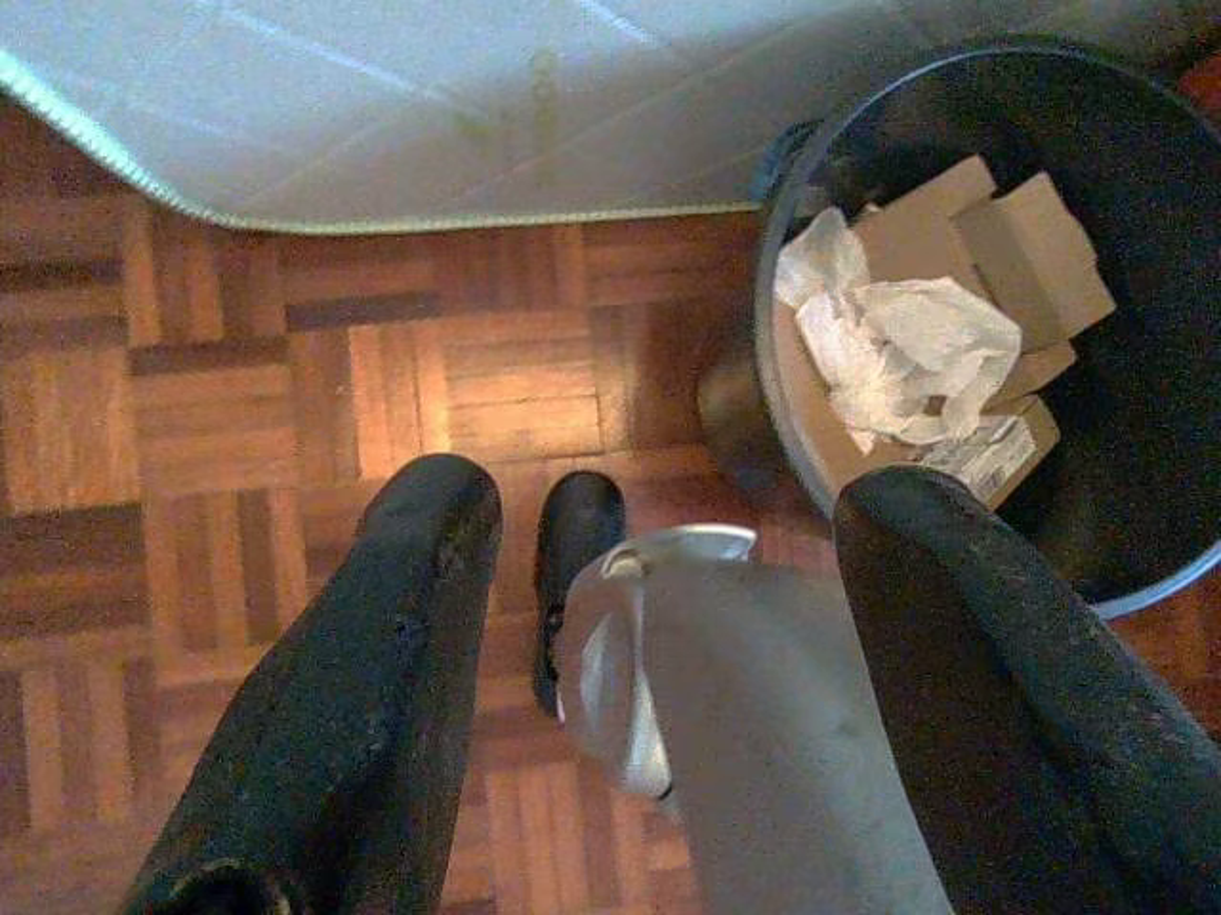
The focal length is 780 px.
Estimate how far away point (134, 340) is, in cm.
62.7
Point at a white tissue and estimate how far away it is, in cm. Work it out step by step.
Location: (891, 347)
Edges: (835, 411), (914, 281)
Span in the image = √((914 - 835)² + (411 - 281)²) = 152 px
Real span ≈ 10.3 cm
Distance from the camera = focal length × real span / span in the image = 780 × 10.3 / 152 = 52.9 cm
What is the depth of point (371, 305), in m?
0.638
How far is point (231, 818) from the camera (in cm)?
5.4
